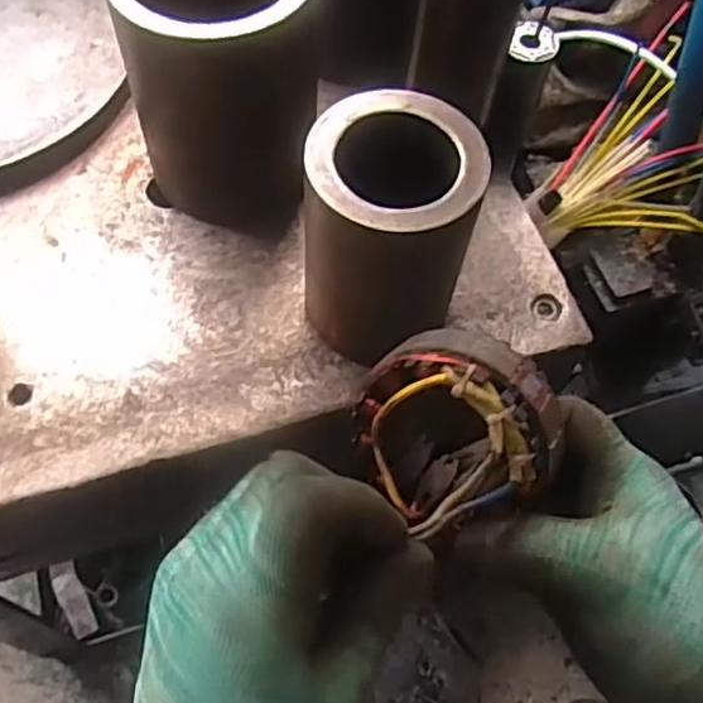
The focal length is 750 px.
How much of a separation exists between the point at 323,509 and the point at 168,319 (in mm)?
252

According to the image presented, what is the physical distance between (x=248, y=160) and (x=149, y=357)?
0.134 metres

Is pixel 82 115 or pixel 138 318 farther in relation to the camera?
pixel 82 115

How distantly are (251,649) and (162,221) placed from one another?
33.0 cm

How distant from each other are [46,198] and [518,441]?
36.9 cm

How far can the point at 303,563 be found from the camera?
238 mm

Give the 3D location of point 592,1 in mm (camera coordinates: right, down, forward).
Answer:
(221, -321, 682)

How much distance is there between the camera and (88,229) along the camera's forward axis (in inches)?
19.22

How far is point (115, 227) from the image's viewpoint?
48.9 centimetres

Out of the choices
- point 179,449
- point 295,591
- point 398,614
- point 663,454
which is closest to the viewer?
point 295,591

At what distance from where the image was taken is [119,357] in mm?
444

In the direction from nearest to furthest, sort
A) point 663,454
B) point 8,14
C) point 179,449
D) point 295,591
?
point 295,591, point 179,449, point 8,14, point 663,454

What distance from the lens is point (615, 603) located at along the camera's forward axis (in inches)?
10.79

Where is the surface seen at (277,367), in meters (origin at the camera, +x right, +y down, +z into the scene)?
(-0.045, 0.010, 0.448)

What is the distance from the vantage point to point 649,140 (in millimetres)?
587

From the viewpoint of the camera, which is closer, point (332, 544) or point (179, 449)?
point (332, 544)

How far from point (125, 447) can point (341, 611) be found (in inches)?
8.17

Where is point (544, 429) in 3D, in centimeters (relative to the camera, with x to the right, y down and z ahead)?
(7.6, 3.1, 29.6)

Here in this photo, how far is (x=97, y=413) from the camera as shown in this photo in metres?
0.428

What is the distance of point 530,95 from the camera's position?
510mm

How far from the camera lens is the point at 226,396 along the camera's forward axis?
0.437 metres

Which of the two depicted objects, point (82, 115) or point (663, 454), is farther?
point (663, 454)

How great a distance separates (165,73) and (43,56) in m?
0.186
